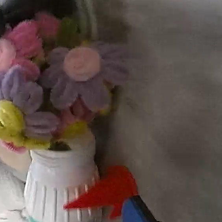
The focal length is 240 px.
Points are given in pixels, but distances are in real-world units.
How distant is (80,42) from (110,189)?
0.09 metres

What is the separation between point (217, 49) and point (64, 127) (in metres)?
0.09

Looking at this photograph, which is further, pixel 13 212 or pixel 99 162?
pixel 13 212

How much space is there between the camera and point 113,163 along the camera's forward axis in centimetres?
15.8

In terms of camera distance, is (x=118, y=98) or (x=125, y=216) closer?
(x=125, y=216)

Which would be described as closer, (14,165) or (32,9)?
(32,9)

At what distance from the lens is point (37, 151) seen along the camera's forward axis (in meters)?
0.13

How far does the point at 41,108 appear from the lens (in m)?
0.11

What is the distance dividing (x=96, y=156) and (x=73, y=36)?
0.280ft

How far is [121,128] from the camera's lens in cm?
14.8

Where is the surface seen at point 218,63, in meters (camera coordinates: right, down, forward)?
(0.047, -0.020, 0.094)

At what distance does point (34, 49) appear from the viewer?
11.3cm

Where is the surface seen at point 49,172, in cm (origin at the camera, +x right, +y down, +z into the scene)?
(-3.6, 3.7, 13.5)

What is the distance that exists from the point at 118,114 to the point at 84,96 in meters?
0.04

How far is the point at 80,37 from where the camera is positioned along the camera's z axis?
15.5 cm

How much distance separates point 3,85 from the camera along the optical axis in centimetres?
10.1

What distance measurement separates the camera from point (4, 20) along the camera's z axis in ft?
0.34
